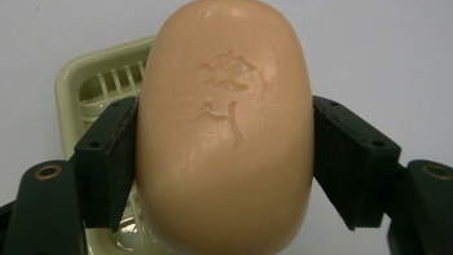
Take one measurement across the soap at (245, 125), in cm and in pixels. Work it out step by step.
True span ≈ 5.2 cm
Opposite edges: (137, 125), (312, 125)
Apparent span = 312 − 137 = 175 px
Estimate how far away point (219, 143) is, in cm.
7.4
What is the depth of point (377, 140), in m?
0.069
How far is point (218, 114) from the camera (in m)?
0.077
